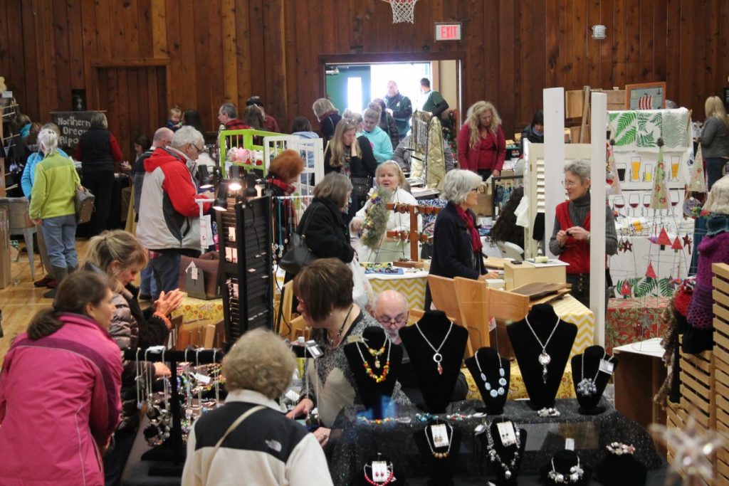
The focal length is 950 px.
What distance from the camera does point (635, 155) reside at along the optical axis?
7.39 metres

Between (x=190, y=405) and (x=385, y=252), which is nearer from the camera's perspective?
(x=190, y=405)

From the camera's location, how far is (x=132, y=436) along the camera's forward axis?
3.65 m

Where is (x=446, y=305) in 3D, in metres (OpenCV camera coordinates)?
(0.41, 0.31, 4.70)

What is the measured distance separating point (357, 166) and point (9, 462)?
5231mm

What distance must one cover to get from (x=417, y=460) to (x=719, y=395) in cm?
124

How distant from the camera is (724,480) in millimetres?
3641

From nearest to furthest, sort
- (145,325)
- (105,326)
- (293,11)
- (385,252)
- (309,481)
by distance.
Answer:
(309,481)
(105,326)
(145,325)
(385,252)
(293,11)

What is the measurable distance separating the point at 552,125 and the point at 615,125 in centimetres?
152

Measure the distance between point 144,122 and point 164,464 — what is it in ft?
31.9

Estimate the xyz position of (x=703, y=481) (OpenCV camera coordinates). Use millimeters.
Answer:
(1206, 849, 3385)

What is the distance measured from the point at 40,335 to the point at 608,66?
11.0 m

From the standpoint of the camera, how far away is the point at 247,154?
7.41m

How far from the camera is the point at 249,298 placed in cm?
352

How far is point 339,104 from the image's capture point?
529 inches

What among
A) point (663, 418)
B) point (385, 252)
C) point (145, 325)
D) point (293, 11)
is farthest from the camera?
point (293, 11)

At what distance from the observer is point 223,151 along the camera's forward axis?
788cm

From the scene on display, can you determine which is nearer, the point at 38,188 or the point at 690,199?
the point at 690,199

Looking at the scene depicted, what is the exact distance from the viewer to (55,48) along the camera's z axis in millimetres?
12320

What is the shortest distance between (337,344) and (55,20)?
10.2 m

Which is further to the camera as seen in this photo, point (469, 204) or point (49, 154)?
point (49, 154)

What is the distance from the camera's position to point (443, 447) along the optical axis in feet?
10.7

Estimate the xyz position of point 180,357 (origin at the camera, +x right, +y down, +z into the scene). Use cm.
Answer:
(-64, 40, 328)
